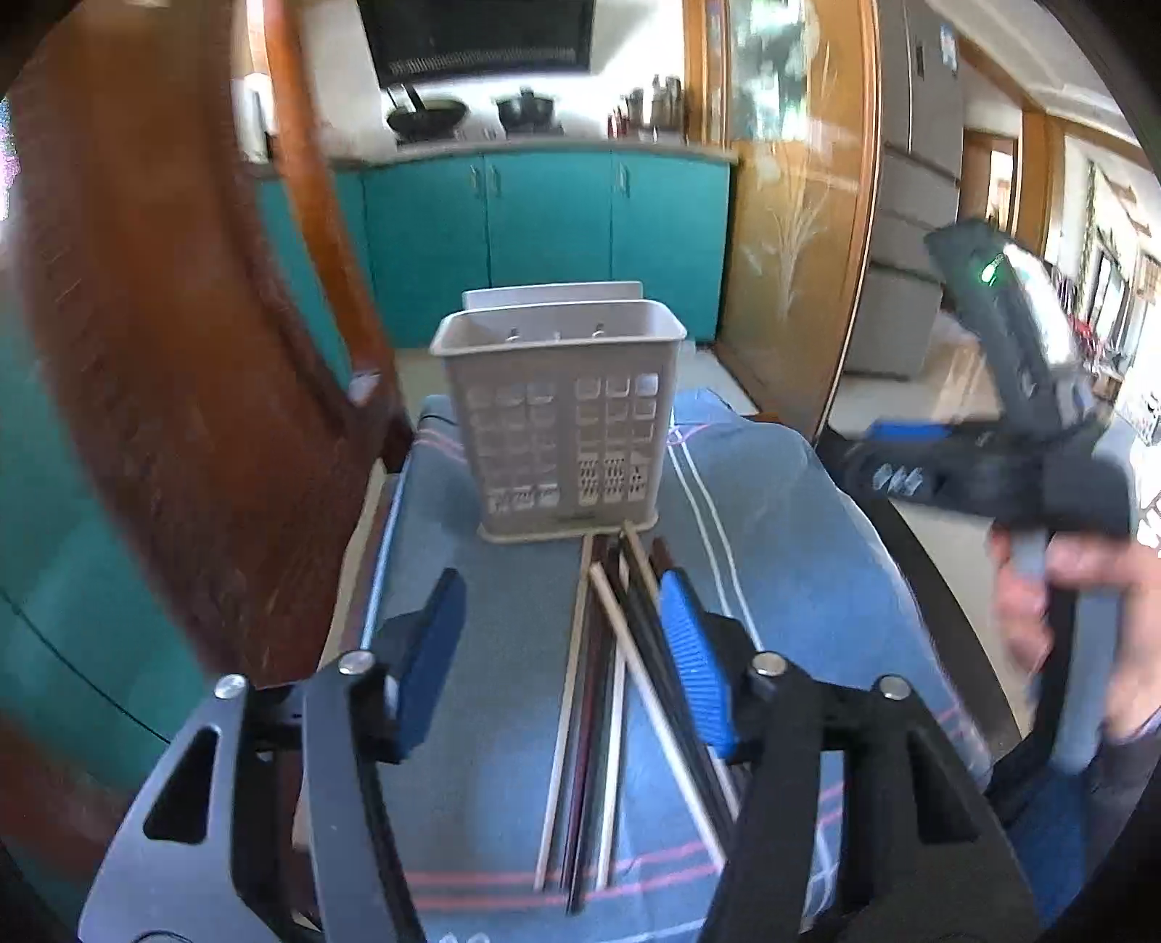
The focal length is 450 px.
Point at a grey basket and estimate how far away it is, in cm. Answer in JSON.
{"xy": [560, 429], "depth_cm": 24.8}
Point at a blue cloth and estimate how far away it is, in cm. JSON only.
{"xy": [783, 522], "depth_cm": 32.5}
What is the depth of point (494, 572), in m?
0.31
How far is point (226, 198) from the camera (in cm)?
14.7
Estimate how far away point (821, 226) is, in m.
0.85
